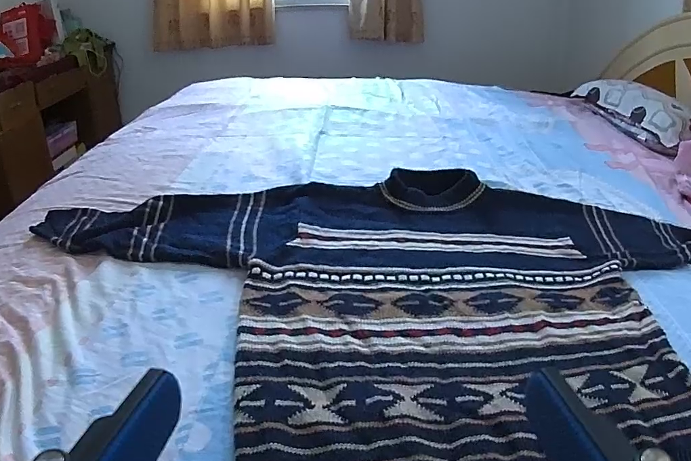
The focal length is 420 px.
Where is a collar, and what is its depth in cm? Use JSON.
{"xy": [412, 190], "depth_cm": 62.4}
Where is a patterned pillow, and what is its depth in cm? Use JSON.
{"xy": [638, 110], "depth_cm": 102.9}
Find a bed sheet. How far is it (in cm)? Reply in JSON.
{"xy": [24, 342], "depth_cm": 34.2}
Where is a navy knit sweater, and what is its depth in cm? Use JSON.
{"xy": [401, 309], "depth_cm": 41.7}
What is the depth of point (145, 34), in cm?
203.2
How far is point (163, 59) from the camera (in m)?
2.120
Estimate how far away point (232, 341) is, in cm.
38.6
